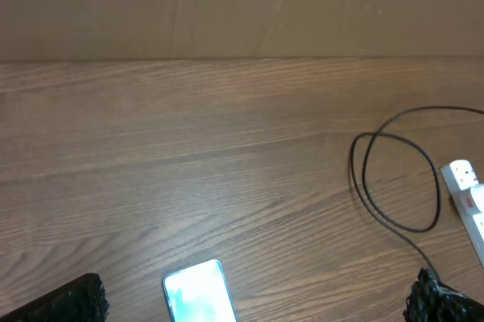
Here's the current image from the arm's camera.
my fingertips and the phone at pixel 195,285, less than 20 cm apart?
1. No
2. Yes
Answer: 1
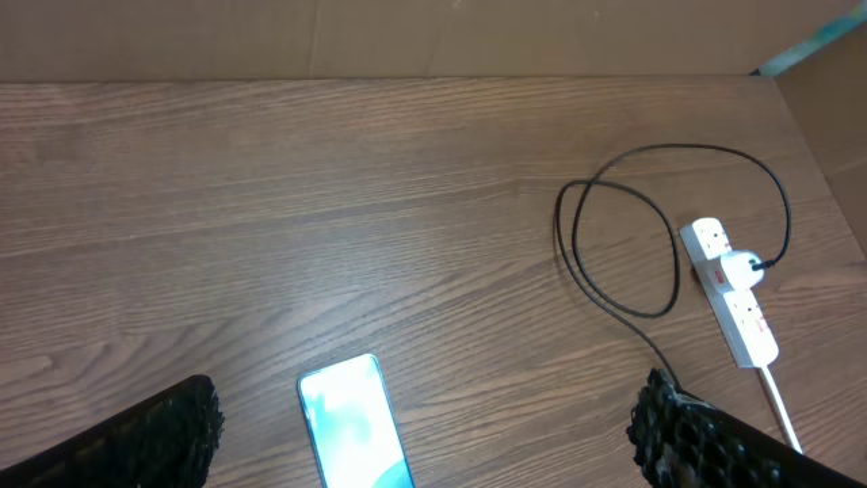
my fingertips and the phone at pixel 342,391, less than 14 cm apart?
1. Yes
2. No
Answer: 2
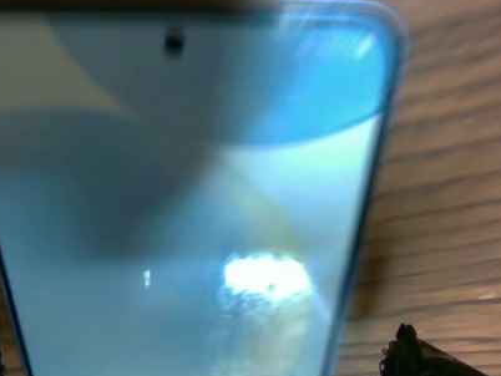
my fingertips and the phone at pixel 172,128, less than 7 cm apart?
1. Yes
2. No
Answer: 1
